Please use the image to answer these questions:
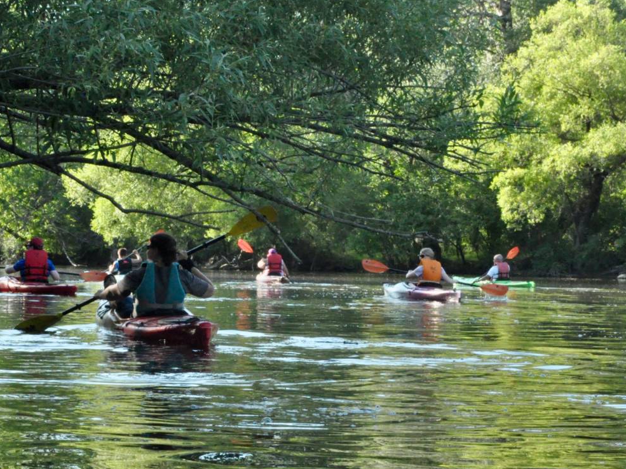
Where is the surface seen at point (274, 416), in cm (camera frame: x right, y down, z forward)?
(-27, 130, 909)

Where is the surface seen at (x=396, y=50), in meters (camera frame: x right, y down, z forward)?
(0.65, -1.43, 9.82)

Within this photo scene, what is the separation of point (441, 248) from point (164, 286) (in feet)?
122

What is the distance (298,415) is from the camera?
9.17 m

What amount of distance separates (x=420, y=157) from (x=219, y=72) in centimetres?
173

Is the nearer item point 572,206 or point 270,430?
point 270,430

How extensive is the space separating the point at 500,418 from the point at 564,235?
39042 millimetres

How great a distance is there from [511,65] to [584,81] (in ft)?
8.31

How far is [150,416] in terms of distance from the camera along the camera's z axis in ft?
29.6

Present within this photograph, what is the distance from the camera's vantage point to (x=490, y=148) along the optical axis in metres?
39.3

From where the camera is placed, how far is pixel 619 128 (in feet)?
132

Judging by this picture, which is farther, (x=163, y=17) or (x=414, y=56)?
(x=414, y=56)

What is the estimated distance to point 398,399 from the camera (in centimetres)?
1019

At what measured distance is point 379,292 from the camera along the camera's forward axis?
101 ft

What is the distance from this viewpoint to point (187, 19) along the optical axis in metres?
8.18

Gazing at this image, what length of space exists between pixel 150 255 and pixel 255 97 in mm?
5671

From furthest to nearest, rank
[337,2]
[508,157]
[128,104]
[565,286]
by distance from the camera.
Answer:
[508,157] → [565,286] → [337,2] → [128,104]

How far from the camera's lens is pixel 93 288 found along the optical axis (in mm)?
31487

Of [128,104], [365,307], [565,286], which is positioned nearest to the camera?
[128,104]

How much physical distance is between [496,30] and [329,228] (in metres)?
37.4

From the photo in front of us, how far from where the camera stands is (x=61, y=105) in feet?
27.0

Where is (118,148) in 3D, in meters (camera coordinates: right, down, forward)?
(-1.31, -0.58, 8.49)

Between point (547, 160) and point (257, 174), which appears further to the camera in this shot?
point (547, 160)
